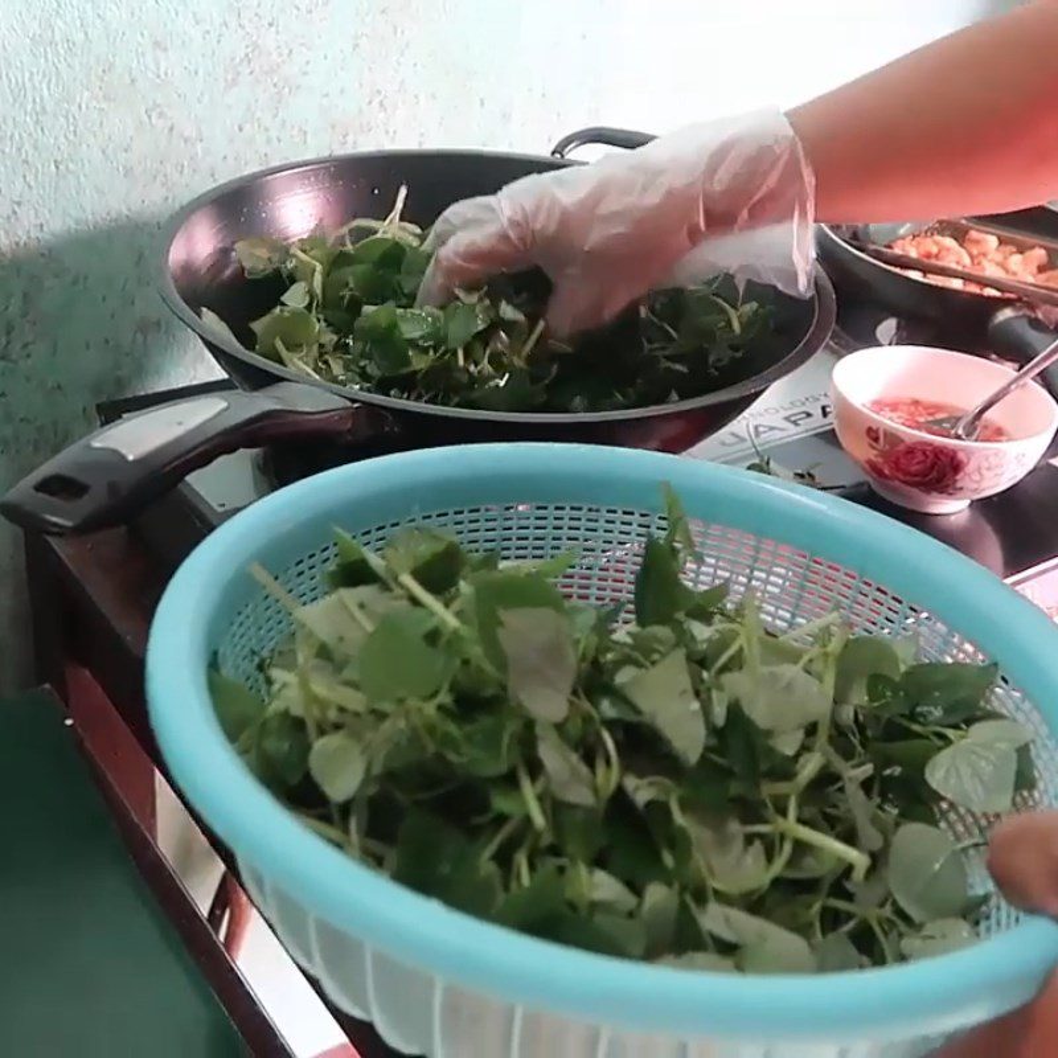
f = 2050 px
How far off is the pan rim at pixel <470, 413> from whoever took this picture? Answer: About 88.9 cm.
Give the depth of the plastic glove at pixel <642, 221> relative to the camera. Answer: About 103.6 cm.
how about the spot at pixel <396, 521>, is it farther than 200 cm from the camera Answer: Nope.
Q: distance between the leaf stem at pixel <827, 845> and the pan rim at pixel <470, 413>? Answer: About 25.9 cm.
